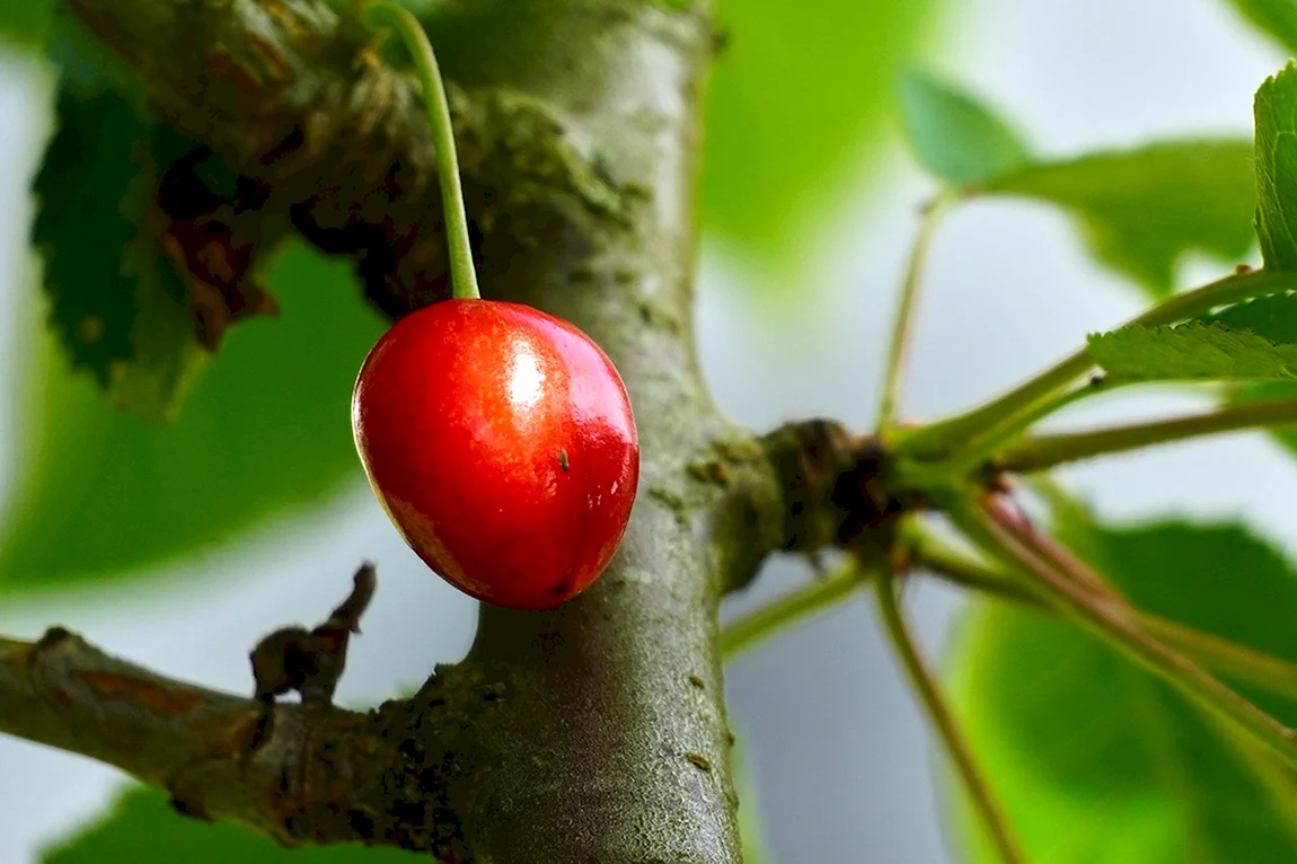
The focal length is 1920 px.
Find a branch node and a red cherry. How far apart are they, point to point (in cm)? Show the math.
Branch node: pixel (309, 653), depth ~ 13.6 cm
Red cherry: pixel (500, 448), depth ~ 11.9 cm
Offset across the image ~ 2.1 cm
Depth offset = 13.6 - 11.9 = 1.7 cm
Total distance = sqrt(offset across the image**2 + depth offset**2) = sqrt(2.1**2 + 1.7**2) = 2.7 cm
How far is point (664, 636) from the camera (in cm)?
13.1
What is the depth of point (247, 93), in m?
0.144
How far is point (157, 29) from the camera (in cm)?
14.2
